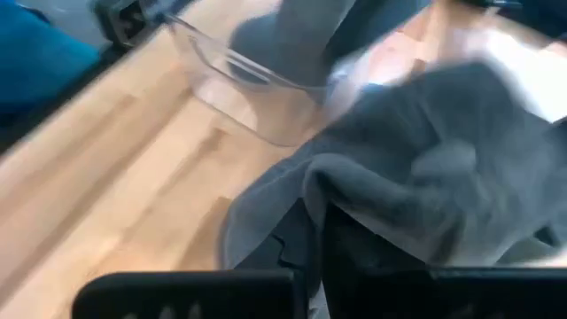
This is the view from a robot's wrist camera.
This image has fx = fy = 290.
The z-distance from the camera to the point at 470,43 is 0.457 m.
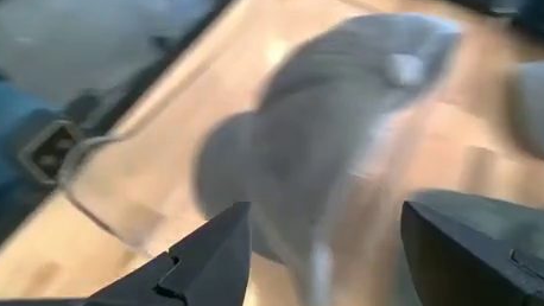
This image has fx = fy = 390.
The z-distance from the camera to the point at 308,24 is 0.462 m.
